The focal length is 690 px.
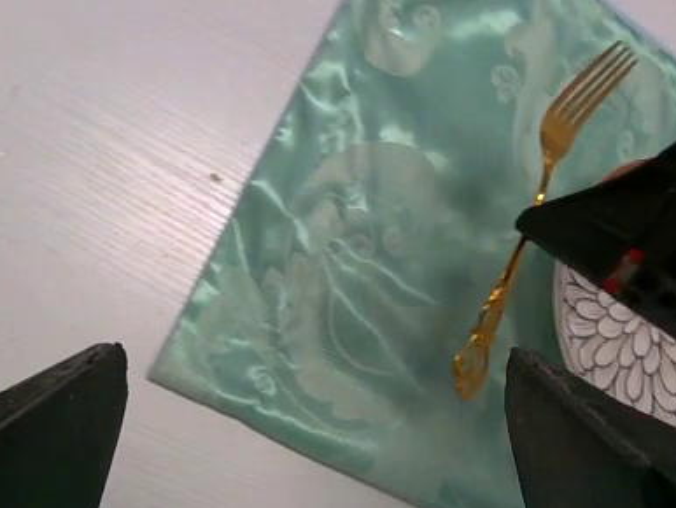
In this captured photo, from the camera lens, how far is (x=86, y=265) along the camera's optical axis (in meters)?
0.37

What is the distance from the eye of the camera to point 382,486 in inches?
15.99

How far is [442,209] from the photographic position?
17.64 inches

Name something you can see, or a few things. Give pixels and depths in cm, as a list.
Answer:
- fork [570,121]: 37.7 cm

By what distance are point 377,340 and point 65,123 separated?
216 mm

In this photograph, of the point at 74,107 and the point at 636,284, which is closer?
the point at 636,284

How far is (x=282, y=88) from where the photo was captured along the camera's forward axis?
424 millimetres

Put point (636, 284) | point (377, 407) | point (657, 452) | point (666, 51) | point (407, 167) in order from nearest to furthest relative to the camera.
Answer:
point (657, 452) → point (636, 284) → point (377, 407) → point (407, 167) → point (666, 51)

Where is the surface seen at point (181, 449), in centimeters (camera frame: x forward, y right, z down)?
(37.2, -8.6, 10.7)

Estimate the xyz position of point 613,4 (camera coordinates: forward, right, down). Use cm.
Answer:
(52.7, 20.9, -18.9)

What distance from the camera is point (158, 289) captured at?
1.249ft

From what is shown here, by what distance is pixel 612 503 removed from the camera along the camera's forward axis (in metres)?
0.09

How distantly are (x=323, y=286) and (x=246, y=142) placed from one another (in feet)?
0.32

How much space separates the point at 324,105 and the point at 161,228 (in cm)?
12.6

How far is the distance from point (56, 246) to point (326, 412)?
6.93 inches

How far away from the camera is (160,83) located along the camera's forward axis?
39.9 cm

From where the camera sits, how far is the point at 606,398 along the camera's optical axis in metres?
0.11

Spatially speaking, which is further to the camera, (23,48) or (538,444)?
(23,48)
